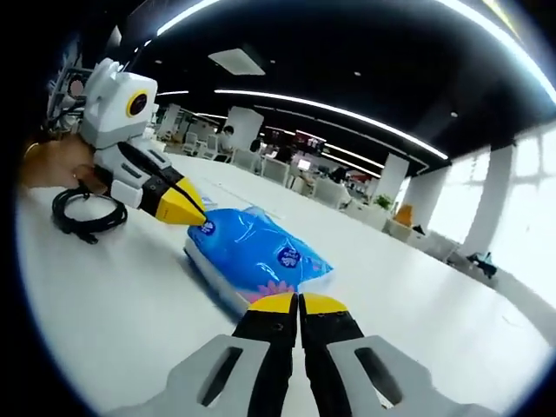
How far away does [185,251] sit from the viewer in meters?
0.174

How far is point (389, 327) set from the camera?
0.175 meters

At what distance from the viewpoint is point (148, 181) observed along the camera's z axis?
0.120 meters

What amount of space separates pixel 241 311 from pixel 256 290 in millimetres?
24

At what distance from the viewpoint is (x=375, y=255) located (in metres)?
0.451

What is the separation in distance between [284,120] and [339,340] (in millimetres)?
5357

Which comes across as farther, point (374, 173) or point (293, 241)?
point (374, 173)

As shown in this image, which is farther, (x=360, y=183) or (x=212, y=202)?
(x=360, y=183)

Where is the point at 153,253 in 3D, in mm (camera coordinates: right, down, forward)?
(-150, 46, 149)

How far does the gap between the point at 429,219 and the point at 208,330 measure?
170.99 inches

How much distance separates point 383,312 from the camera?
20.6 centimetres

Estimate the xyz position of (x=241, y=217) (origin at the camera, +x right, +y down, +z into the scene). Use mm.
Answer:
(-50, 7, 170)

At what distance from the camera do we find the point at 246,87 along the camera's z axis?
13.036 ft

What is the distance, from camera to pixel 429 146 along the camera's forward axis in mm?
3407

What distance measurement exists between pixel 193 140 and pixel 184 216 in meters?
5.032

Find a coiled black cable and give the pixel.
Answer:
[87, 213]

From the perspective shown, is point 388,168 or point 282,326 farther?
point 388,168

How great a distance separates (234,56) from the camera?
8.488ft
